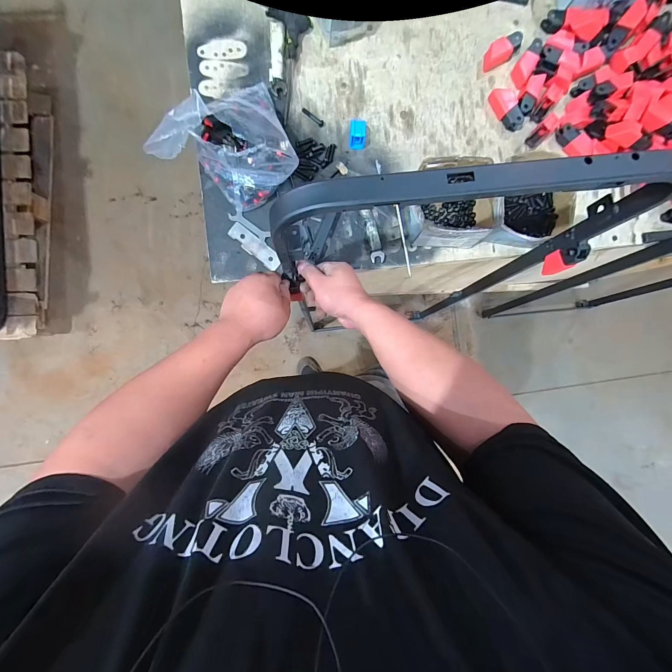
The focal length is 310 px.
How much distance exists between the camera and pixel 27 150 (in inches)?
51.02

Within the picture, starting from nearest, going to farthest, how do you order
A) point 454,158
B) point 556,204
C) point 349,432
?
point 349,432, point 454,158, point 556,204

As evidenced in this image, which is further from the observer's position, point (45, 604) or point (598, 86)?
point (598, 86)

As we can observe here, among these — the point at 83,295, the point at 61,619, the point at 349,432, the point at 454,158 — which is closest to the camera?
the point at 61,619

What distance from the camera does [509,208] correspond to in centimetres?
64.3

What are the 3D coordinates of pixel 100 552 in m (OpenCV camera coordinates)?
(-0.146, 0.135, 0.191)

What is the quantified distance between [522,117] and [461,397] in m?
0.68

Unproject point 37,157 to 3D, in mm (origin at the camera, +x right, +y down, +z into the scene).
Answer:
(-1305, -780, 1344)

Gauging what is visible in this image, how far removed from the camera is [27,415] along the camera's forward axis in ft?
4.43

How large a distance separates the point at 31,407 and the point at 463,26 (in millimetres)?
2016

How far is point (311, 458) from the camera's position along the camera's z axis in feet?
0.87

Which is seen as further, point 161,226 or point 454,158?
point 161,226

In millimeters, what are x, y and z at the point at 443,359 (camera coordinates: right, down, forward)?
(127, 28, 362)

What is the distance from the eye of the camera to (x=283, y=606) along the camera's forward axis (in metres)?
0.16

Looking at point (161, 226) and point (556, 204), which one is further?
point (161, 226)

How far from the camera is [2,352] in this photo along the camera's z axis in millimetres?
1327

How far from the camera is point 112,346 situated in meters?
1.39

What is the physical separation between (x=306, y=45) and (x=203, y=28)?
210 millimetres

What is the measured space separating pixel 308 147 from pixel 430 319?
1.03m

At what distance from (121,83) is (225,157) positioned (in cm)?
146.4

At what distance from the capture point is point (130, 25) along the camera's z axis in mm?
1486

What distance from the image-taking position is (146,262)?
1370 millimetres

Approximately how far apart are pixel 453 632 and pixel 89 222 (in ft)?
5.97
